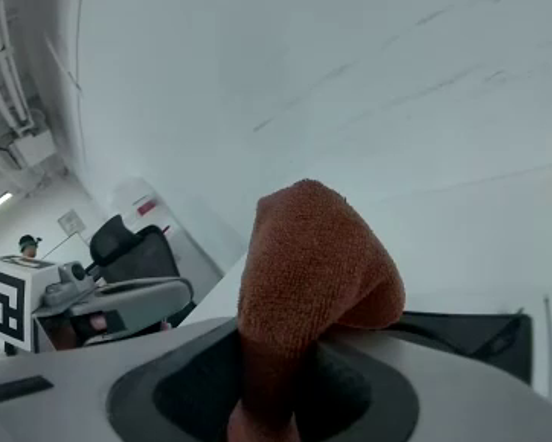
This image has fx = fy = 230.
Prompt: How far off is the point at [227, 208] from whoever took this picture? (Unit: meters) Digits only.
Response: 0.994

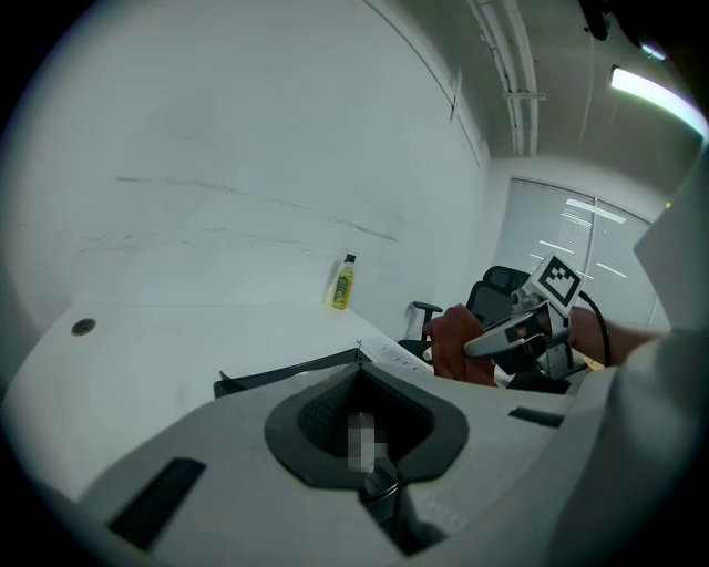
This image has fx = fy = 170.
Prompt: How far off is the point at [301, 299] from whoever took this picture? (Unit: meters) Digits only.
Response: 0.583

